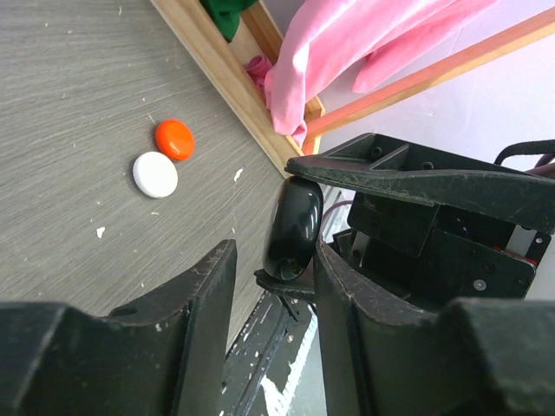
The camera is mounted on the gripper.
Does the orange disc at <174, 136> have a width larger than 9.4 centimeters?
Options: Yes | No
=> No
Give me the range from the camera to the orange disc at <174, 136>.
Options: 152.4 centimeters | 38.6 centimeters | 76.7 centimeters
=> 38.6 centimeters
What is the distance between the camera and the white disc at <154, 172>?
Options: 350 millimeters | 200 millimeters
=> 350 millimeters
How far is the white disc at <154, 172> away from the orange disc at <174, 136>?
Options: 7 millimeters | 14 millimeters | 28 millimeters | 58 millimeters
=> 58 millimeters
